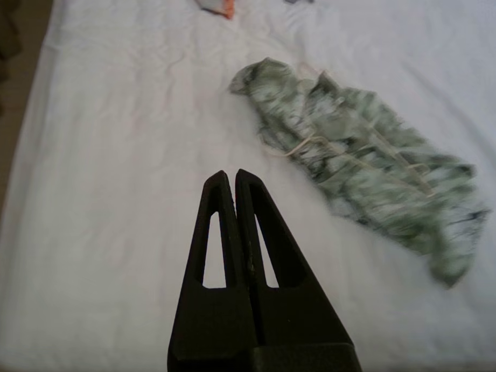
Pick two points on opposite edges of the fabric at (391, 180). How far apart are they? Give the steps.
Real span ≈ 50.4 cm
Edge pixels: (241, 69), (476, 243)
Apparent span = √((476 - 241)² + (243 - 69)²) = 292 px
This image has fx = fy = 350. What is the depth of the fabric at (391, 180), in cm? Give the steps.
Depth = focal length × real span / apparent span = 350 × 50.4 / 292 = 60.4 cm
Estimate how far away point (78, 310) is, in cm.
55.4
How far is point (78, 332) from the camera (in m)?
0.542
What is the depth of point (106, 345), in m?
0.538
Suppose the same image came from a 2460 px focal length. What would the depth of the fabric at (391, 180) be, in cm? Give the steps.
Depth = focal length × real span / apparent span = 2460 × 50.4 / 292 = 424.6 cm
